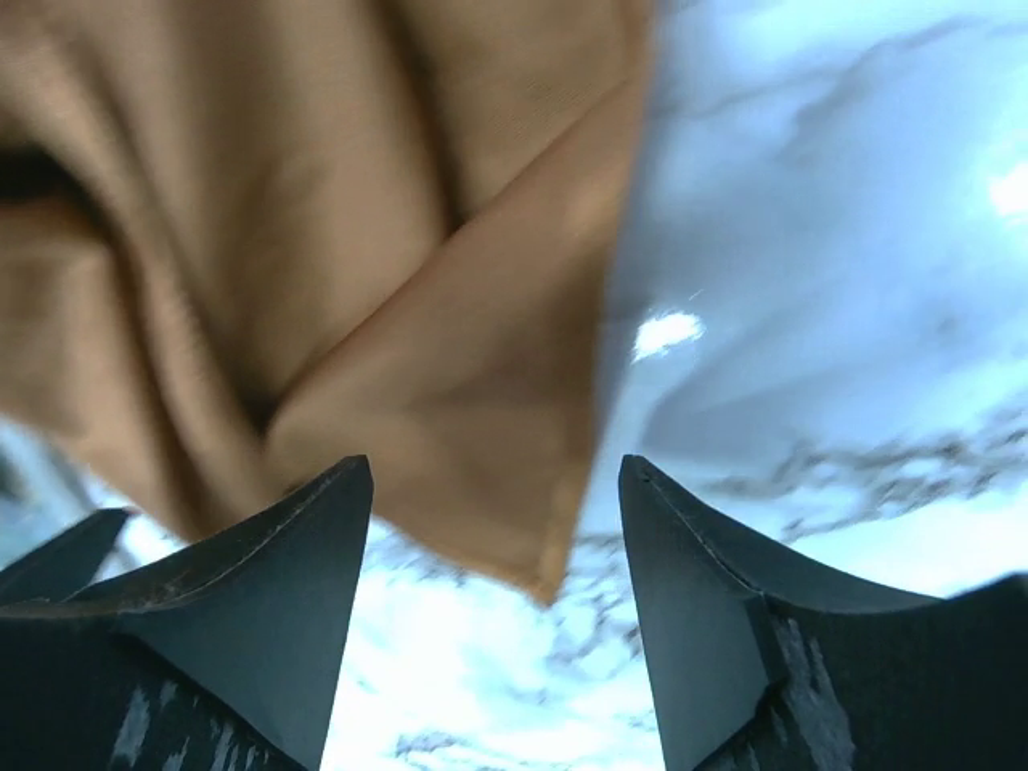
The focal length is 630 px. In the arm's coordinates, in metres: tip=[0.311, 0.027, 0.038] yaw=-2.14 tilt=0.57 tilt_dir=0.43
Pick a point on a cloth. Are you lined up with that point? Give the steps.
Cloth: pixel (309, 232)
Going straight down, the gripper lands at: (537, 420)
Offset right in the picture: about -0.063 m
Offset up in the picture: about 0.043 m
Picture right, in the arm's axes = (cos(yaw), sin(yaw)) = (cos(-2.14), sin(-2.14)) = (-0.539, -0.842)
Picture up, in the arm's axes = (-sin(yaw), cos(yaw)) = (0.842, -0.539)
Move = offset right * picture right + offset up * picture up = -0.063 * (-0.539, -0.842) + 0.043 * (0.842, -0.539) = (0.070, 0.030) m
Goal = tip + move = (0.311, 0.027) + (0.070, 0.030) = (0.381, 0.057) m
Distance to move = sqrt(0.070^2 + 0.030^2) = 0.076 m
Lined up (within 0.02 m)? 0.076 >= 0.02, so no
